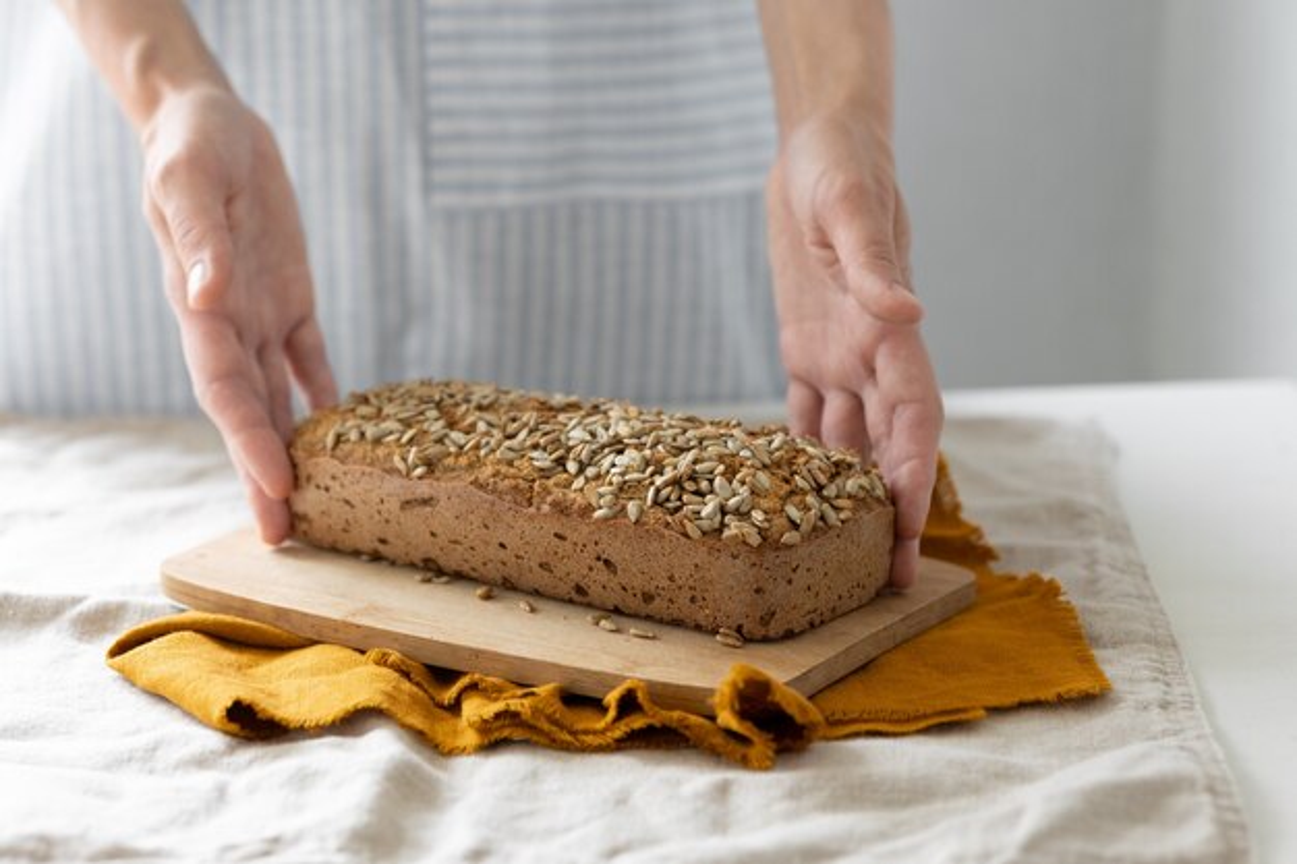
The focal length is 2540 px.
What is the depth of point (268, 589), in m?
1.07
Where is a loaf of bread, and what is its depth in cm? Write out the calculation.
Pixel: (597, 506)
Edges: (295, 456), (887, 548)
Size in the image = √((887 − 295)² + (548 − 456)²) = 599 px
True size ≈ 24.3 cm
Depth = focal length × true size / size in the image = 2540 × 24.3 / 599 = 103.0 cm
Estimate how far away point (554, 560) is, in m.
1.03
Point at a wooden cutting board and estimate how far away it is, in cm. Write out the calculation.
Pixel: (541, 630)
Edges: (162, 587), (964, 606)
Size in the image = √((964 − 162)² + (606 − 587)²) = 802 px
True size ≈ 32.1 cm
Depth = focal length × true size / size in the image = 2540 × 32.1 / 802 = 101.7 cm
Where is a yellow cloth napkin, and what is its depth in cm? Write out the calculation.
Pixel: (746, 705)
Edges: (108, 664), (1094, 664)
Size in the image = 1094 − 108 = 986 px
True size ≈ 37.8 cm
Depth = focal length × true size / size in the image = 2540 × 37.8 / 986 = 97.4 cm
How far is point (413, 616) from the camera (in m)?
1.03
